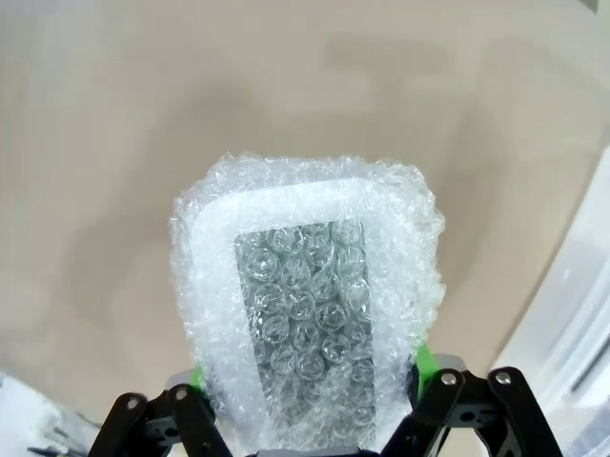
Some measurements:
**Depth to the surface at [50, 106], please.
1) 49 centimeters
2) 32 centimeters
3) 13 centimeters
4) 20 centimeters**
4

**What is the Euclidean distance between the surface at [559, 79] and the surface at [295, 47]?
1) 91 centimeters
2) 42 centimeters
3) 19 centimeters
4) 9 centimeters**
3

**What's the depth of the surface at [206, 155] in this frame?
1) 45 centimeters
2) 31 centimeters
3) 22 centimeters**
3

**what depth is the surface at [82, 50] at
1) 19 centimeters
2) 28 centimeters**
1

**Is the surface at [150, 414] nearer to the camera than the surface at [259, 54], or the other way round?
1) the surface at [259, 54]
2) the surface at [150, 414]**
2

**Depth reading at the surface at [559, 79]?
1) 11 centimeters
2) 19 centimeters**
2

